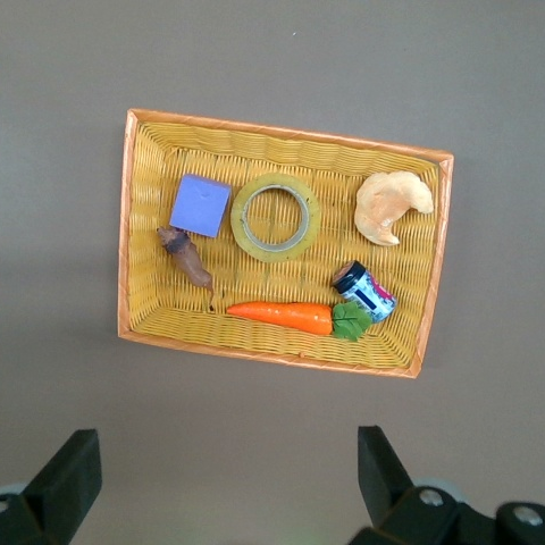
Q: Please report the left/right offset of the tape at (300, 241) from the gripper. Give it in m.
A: right by 0.067
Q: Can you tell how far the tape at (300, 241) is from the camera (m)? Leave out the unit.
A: 0.565
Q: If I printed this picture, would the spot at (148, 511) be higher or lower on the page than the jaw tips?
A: lower
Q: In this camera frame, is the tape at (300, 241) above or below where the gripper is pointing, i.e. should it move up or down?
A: up
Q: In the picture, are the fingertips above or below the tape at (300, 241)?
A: below
